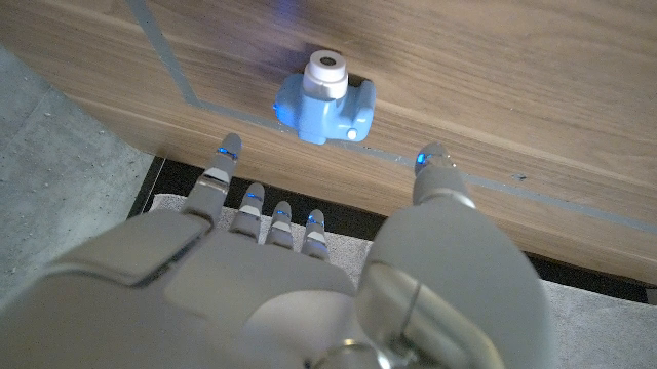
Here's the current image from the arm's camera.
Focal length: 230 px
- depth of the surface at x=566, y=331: 47 cm.
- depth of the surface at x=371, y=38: 17 cm.
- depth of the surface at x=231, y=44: 20 cm.
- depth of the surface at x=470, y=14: 14 cm.
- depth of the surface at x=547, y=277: 54 cm.
